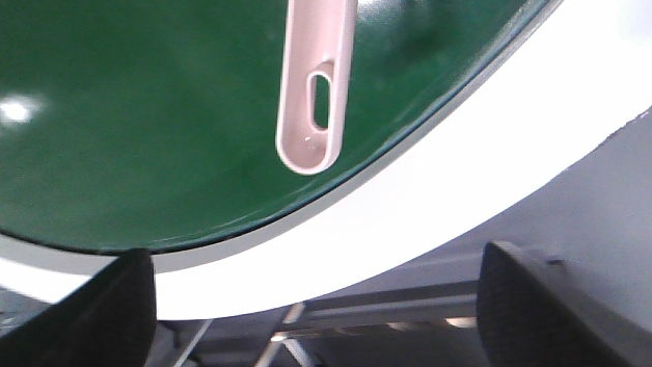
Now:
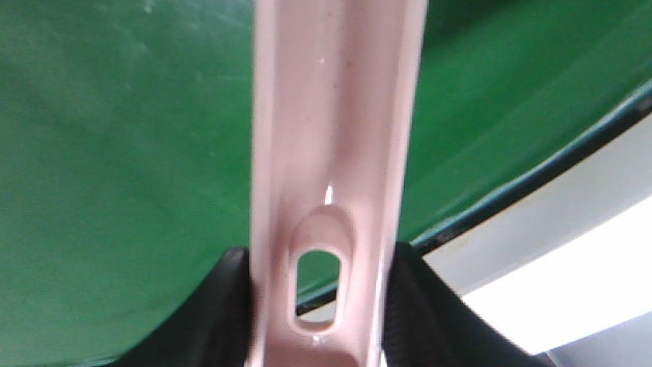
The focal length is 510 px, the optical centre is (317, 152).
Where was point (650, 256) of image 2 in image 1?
[506, 132]
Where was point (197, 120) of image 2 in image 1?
[238, 23]
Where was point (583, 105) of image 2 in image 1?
[484, 26]
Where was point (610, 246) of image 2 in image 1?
[476, 120]
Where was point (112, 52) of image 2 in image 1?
out of view
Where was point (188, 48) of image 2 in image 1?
out of view
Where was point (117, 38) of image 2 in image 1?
out of view
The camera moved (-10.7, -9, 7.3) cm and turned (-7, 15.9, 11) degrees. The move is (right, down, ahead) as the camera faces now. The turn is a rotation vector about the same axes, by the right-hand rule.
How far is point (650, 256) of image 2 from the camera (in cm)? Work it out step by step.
Match in image 1: (506, 132)
Lens distortion: small
Without the rotation = (506, 132) rotated by (7, -15.9, -11) degrees = (346, 51)
Shift in x = 346 - 650 = -304 px
Pixels from centre = 346 - 317 = 29 px
Depth = (focal length × move right - pixels from centre × move ahead) / shift = (510 × (-10.7) - 29 × 7.3) / (-304) = (-5457 - 211.7) / (-304) = -5668.7 / (-304) = 18.6 cm
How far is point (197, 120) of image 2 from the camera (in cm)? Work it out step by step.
Match in image 1: (238, 23)
Lens distortion: small
Without the rotation = (238, 23) rotated by (7, -15.9, -11) degrees = (42, -27)
Shift in x = 42 - 197 = -155 px
Pixels from centre = 42 - 317 = -275 px
Depth = (focal length × move right - pixels from centre × move ahead) / shift = (510 × (-10.7) - (-275) × 7.3) / (-155) = (-5457 - (-2007.5)) / (-155) = -3449.5 / (-155) = 22.3 cm
